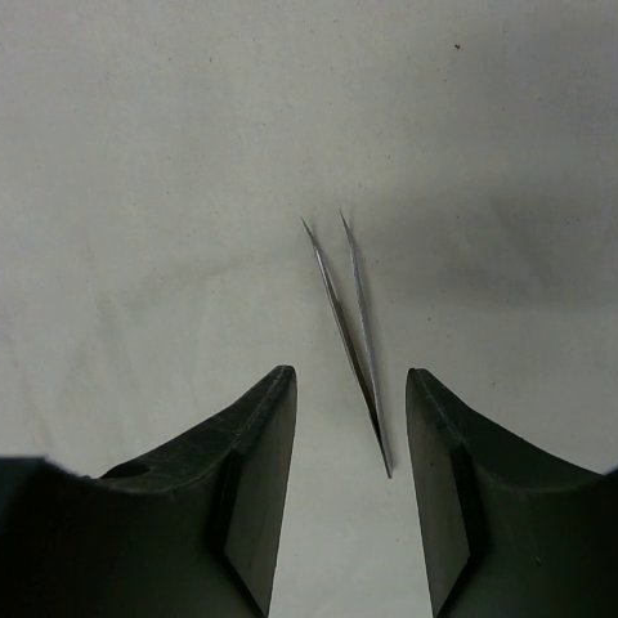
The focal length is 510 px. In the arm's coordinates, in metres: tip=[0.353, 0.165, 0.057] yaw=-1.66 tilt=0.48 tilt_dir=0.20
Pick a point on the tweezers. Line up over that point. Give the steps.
Tweezers: at (363, 372)
Where the gripper would land: (361, 308)
Error right in the picture ≈ 0.001 m
Error up in the picture ≈ -0.028 m
Picture right, in the arm's axes = (cos(yaw), sin(yaw)) = (cos(-1.66), sin(-1.66)) = (-0.089, -0.996)
Picture up, in the arm's axes = (-sin(yaw), cos(yaw)) = (0.996, -0.089)
Move = error right × picture right + error up × picture up = 0.001 × (-0.089, -0.996) + (-0.028) × (0.996, -0.089) = (-0.028, 0.001) m
Goal = tip + move = (0.353, 0.165) + (-0.028, 0.001) = (0.325, 0.166) m
Length of the move = √((-0.028)² + 0.001²) = 0.028 m
Lined up before moving (within 0.02 m)? 0.028 ≥ 0.02, so no
